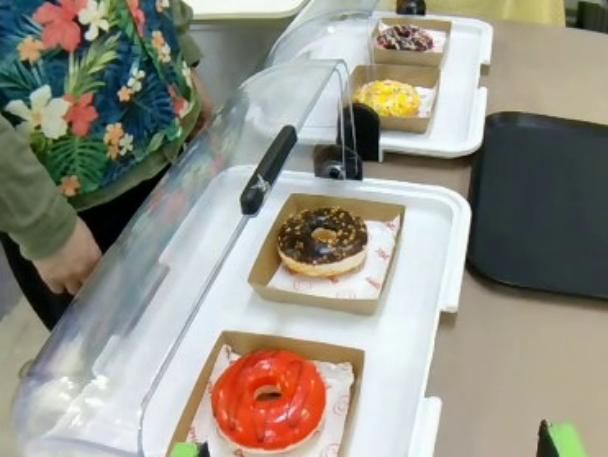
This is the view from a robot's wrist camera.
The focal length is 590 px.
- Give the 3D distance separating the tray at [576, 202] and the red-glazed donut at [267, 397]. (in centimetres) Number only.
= 43.6
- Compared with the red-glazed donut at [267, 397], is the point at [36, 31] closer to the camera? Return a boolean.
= False
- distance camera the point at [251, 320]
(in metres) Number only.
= 0.560
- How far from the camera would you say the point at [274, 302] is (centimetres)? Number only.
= 57.0
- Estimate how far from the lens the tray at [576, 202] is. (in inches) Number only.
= 25.9
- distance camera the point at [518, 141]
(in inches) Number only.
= 29.9
